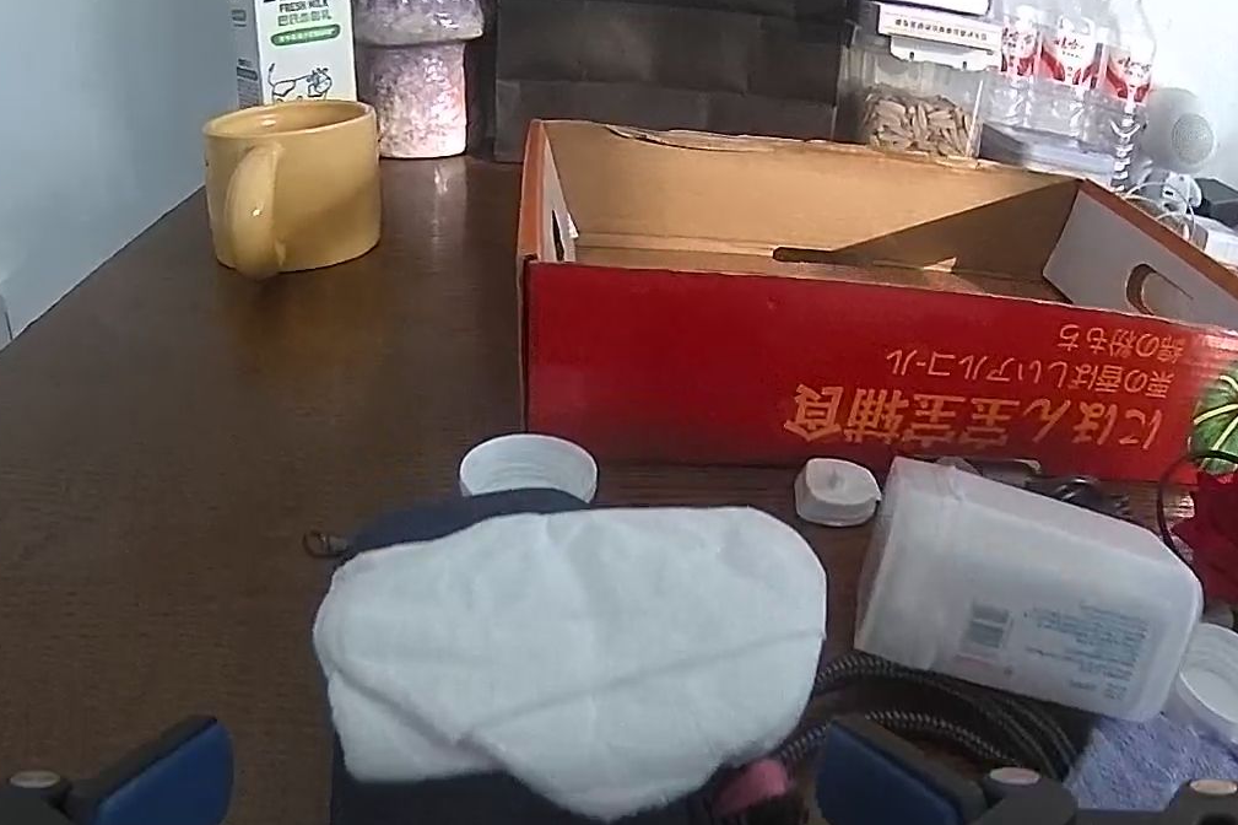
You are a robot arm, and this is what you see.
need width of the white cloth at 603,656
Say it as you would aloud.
ten centimetres
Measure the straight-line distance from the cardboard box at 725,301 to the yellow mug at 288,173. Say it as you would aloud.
twenty-six centimetres
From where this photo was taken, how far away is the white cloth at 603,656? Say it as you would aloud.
seventeen centimetres
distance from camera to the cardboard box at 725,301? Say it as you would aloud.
twenty-six centimetres
